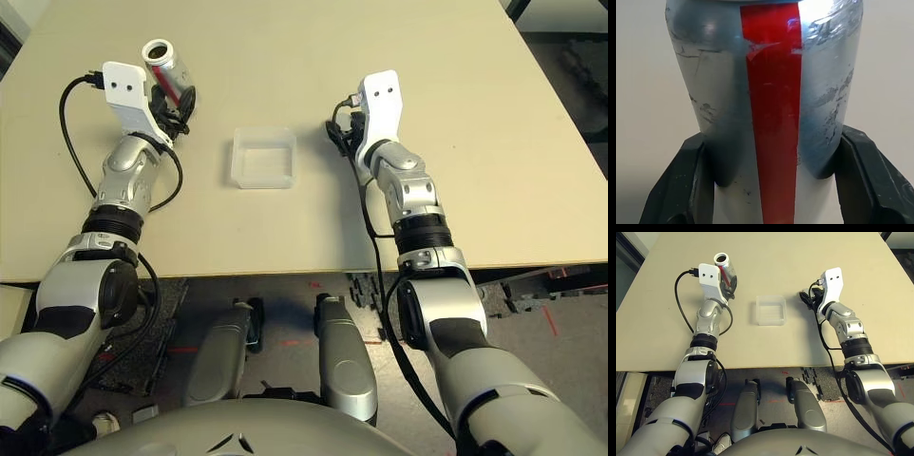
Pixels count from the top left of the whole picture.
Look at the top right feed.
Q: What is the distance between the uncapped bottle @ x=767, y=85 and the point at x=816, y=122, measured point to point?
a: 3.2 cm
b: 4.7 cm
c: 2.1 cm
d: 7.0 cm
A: c
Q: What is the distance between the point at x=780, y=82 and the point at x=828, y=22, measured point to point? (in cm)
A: 1.7 cm
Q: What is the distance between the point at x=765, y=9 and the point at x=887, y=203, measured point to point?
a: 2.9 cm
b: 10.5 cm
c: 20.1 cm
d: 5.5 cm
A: d
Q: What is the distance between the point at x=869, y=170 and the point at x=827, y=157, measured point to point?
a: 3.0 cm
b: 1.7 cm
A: b
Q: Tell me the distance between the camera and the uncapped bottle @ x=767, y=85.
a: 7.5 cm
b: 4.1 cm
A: a
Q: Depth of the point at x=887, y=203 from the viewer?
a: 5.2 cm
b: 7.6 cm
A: b
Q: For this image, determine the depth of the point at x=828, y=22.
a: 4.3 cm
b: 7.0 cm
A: b
